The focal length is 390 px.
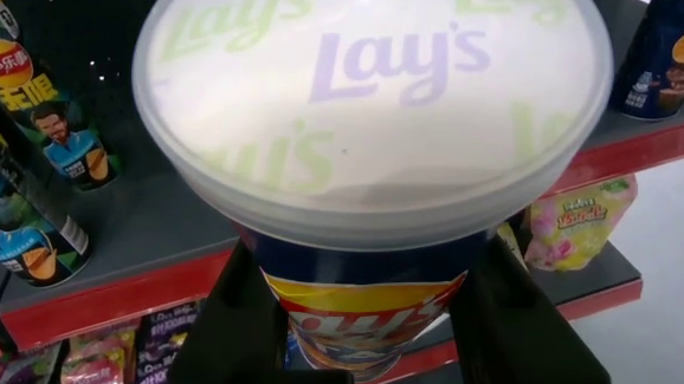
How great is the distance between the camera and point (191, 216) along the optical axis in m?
0.398

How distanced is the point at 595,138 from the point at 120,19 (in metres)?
0.568

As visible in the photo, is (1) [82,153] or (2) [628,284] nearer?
(1) [82,153]

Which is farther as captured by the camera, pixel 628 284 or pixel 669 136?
pixel 628 284

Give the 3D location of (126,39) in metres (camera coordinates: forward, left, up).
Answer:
(0.499, 0.279, 0.197)

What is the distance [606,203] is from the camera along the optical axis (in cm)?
67.5

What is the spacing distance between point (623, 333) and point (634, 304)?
11.7 cm

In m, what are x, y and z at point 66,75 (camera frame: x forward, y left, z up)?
(0.506, 0.363, 0.154)

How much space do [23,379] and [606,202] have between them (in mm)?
1113

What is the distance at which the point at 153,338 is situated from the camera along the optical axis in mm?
733

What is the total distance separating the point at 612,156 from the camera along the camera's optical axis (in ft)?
1.330

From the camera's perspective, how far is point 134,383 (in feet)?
2.244

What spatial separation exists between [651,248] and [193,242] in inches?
61.61

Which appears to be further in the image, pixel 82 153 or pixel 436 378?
pixel 436 378

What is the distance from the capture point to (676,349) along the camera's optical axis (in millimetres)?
1134

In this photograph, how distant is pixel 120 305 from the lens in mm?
360

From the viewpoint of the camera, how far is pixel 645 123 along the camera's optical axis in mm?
407
